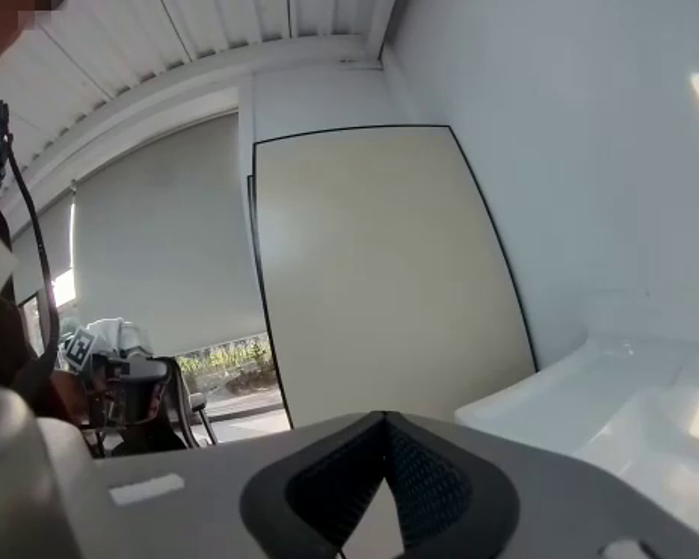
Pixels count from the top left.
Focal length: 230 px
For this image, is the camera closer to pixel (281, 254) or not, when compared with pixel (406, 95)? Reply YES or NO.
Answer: YES
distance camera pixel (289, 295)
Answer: 0.75m
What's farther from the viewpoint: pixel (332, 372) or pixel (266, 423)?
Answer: pixel (266, 423)
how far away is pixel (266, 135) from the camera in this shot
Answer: 1.34m
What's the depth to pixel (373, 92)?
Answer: 1.39m
